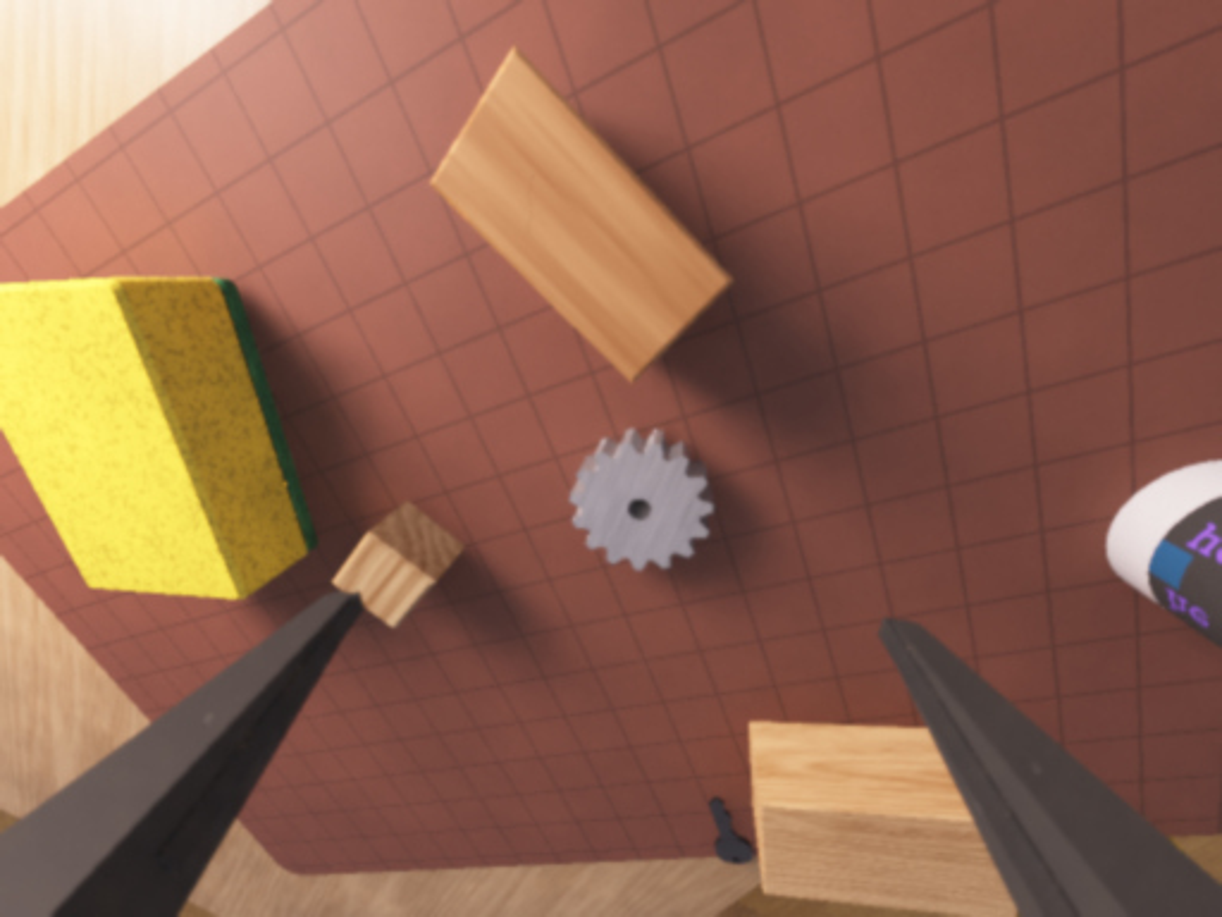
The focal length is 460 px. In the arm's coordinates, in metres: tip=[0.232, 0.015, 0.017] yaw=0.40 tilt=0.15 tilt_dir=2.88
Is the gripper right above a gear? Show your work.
Gear: pixel (643, 481)
Spot straight below the gripper: (652, 451)
Gap right in the picture ≈ -0.002 m
Gap up in the picture ≈ -0.011 m
Picture right, in the arm's axes = (cos(yaw), sin(yaw)) = (cos(0.40), sin(0.40)) = (0.921, 0.389)
Picture up, in the arm's axes = (-sin(yaw), cos(yaw)) = (-0.389, 0.921)
Move = gap right × picture right + gap up × picture up = -0.002 × (0.921, 0.389) + (-0.011) × (-0.389, 0.921) = (0.002, -0.011) m
Goal = tip + move = (0.232, 0.015) + (0.002, -0.011) = (0.234, 0.004) m
Distance to move = √(0.002² + (-0.011)²) = 0.011 m
Lined up (within 0.02 m)? 0.011 < 0.02, so yes
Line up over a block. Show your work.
Block: pixel (576, 220)
Spot straight below the gripper: (652, 451)
Gap right in the picture ≈ -0.020 m
Gap up in the picture ≈ 0.066 m
Picture right, in the arm's axes = (cos(yaw), sin(yaw)) = (cos(0.40), sin(0.40)) = (0.921, 0.389)
Picture up, in the arm's axes = (-sin(yaw), cos(yaw)) = (-0.389, 0.921)
Move = gap right × picture right + gap up × picture up = -0.020 × (0.921, 0.389) + 0.066 × (-0.389, 0.921) = (-0.044, 0.053) m
Goal = tip + move = (0.232, 0.015) + (-0.044, 0.053) = (0.188, 0.068) m
Distance to move = √((-0.044)² + 0.053²) = 0.069 m
Lined up before moving (within 0.02 m)? 0.069 ≥ 0.02, so no
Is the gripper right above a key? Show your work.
Key: pixel (729, 839)
Spot straight below the gripper: (652, 451)
Gap right in the picture ≈ 0.051 m
Gap up in the picture ≈ -0.214 m
Picture right, in the arm's axes = (cos(yaw), sin(yaw)) = (cos(0.40), sin(0.40)) = (0.921, 0.389)
Picture up, in the arm's axes = (-sin(yaw), cos(yaw)) = (-0.389, 0.921)
Move = gap right × picture right + gap up × picture up = 0.051 × (0.921, 0.389) + (-0.214) × (-0.389, 0.921) = (0.130, -0.177) m
Goal = tip + move = (0.232, 0.015) + (0.130, -0.177) = (0.362, -0.162) m
Distance to move = √(0.130² + (-0.177)²) = 0.220 m
Lined up (within 0.02 m)? 0.220 ≥ 0.02, so no
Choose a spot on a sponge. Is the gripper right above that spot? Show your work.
Sponge: pixel (151, 433)
Spot straight below the gripper: (652, 451)
Gap right in the picture ≈ -0.163 m
Gap up in the picture ≈ 0.003 m
Picture right, in the arm's axes = (cos(yaw), sin(yaw)) = (cos(0.40), sin(0.40)) = (0.921, 0.389)
Picture up, in the arm's axes = (-sin(yaw), cos(yaw)) = (-0.389, 0.921)
Move = gap right × picture right + gap up × picture up = -0.163 × (0.921, 0.389) + 0.003 × (-0.389, 0.921) = (-0.151, -0.061) m
Goal = tip + move = (0.232, 0.015) + (-0.151, -0.061) = (0.081, -0.046) m
Distance to move = √((-0.151)² + (-0.061)²) = 0.163 m
Lined up (within 0.02 m)? 0.163 ≥ 0.02, so no
